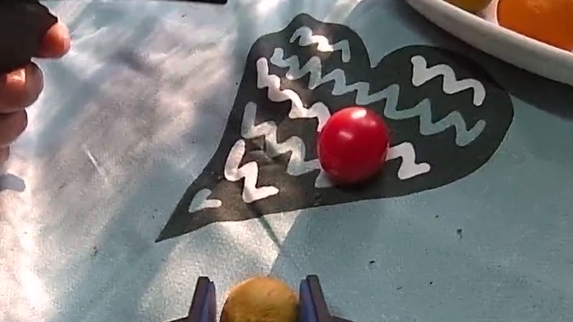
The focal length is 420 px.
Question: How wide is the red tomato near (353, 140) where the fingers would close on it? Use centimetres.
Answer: 2.8 centimetres

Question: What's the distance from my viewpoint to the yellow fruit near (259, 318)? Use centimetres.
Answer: 11.5 centimetres

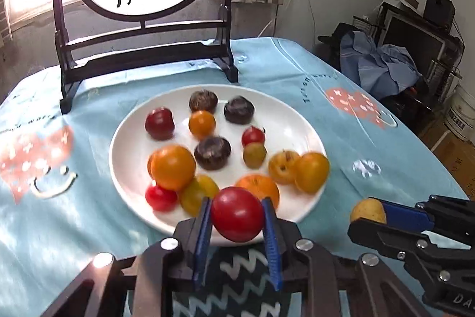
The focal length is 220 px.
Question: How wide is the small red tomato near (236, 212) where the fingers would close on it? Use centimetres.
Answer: 2.9 centimetres

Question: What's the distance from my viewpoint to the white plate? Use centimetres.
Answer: 31.3 centimetres

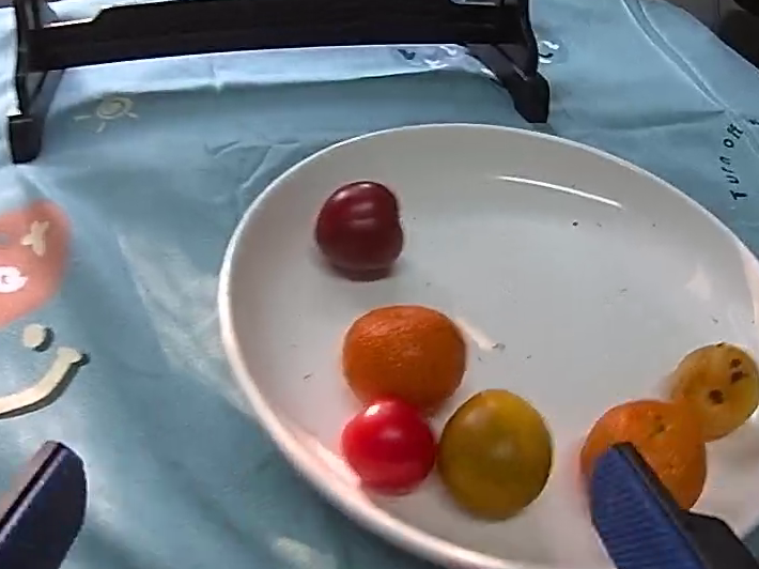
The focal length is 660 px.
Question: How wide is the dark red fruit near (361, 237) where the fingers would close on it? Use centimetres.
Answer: 3.7 centimetres

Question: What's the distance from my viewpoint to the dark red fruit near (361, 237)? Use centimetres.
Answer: 27.9 centimetres

